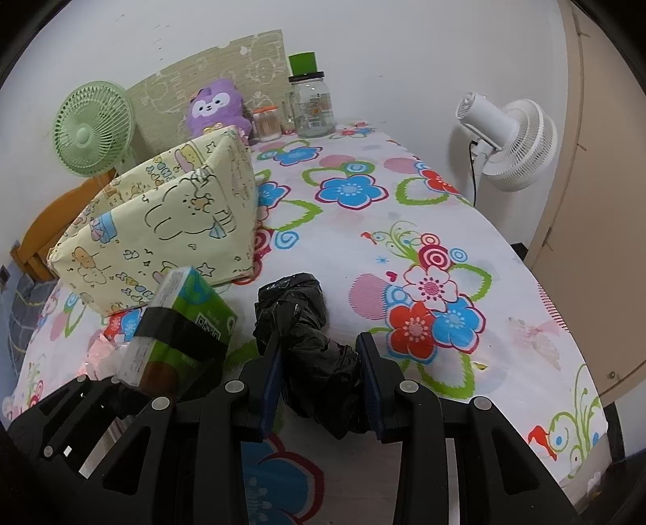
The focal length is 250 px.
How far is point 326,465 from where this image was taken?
0.098 meters

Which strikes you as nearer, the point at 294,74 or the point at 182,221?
the point at 182,221

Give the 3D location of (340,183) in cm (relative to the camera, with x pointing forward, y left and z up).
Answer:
(28.5, -2.4, 11.3)

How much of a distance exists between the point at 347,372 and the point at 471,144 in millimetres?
644

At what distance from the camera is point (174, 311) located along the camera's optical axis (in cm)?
10.5

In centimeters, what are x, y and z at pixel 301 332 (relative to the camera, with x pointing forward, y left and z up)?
(11.0, 0.9, -2.5)

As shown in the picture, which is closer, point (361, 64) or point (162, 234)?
point (162, 234)

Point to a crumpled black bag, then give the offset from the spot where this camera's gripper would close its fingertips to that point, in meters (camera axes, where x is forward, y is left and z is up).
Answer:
[306, 339], offset (-0.021, 0.007, 0.009)

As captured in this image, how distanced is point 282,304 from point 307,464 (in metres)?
0.085

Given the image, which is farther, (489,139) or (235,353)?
(489,139)

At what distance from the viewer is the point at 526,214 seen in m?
0.839

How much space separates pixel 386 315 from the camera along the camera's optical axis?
15.4cm

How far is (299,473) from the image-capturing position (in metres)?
0.096

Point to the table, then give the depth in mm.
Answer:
(403, 193), 251 mm

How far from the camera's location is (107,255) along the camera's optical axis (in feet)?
0.456

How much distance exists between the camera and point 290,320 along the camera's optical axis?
11.5 centimetres

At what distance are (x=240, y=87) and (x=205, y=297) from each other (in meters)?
0.581

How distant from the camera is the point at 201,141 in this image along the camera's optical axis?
0.740ft

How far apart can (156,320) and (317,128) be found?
1.519 feet
